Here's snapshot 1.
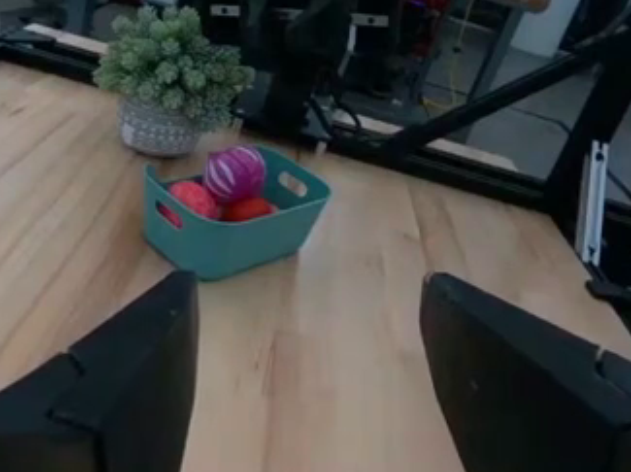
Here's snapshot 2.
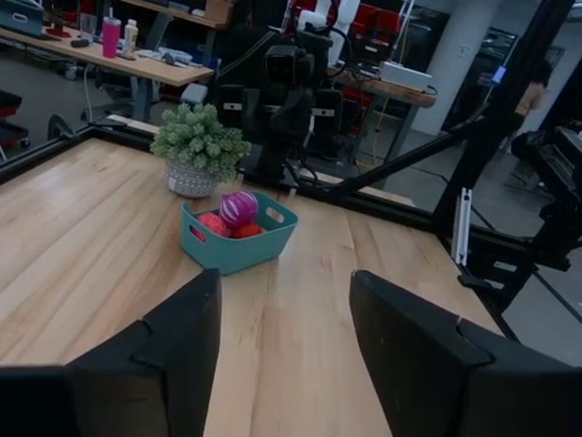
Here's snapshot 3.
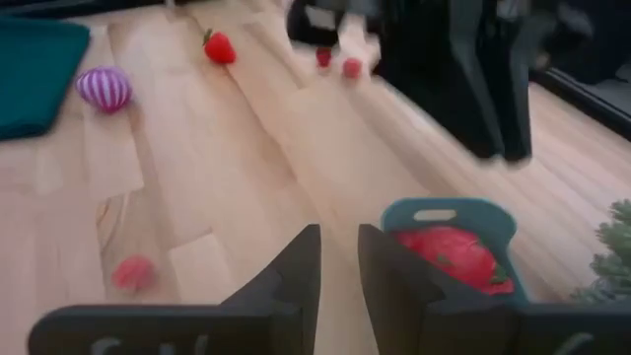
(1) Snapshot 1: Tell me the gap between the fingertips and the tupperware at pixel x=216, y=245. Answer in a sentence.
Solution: The Euclidean distance from the gripper fingertips to the tupperware at pixel x=216, y=245 is 37.0 cm.
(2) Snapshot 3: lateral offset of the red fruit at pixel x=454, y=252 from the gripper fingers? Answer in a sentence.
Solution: Seen from the wrist camera, the red fruit at pixel x=454, y=252 is offset from the fingertips by 8.9 cm right.
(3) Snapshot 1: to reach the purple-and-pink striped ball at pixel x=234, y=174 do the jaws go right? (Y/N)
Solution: N
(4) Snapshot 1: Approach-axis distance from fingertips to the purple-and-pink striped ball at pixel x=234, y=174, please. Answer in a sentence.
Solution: The approach depth from the fingertips to the purple-and-pink striped ball at pixel x=234, y=174 is about 39.7 cm.
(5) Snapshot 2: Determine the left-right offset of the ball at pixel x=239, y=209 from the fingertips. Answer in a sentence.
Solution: The lateral move that lines the hand up with the ball at pixel x=239, y=209 is 2.6 cm left.
